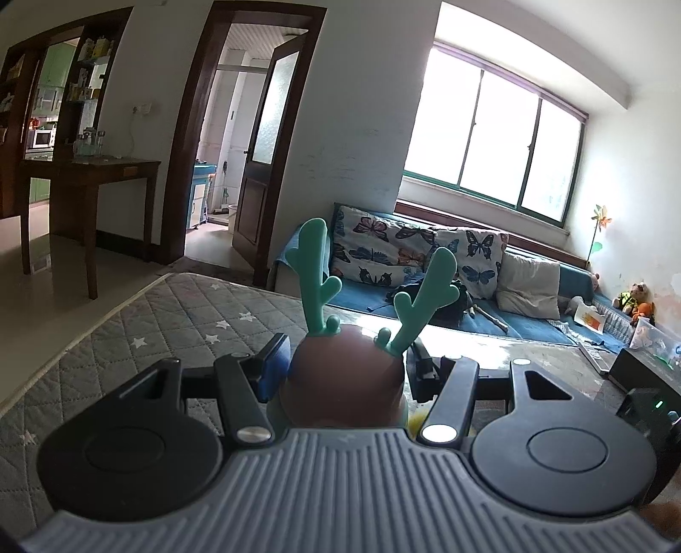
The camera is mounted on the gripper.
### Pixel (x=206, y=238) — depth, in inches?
114.6 in.

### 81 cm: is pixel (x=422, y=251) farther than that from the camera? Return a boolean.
True

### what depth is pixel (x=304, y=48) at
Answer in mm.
1762 mm.

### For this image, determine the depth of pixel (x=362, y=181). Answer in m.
2.018 m.

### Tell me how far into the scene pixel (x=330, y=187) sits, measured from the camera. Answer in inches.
79.5 in.

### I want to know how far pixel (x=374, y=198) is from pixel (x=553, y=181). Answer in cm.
209.7 cm.

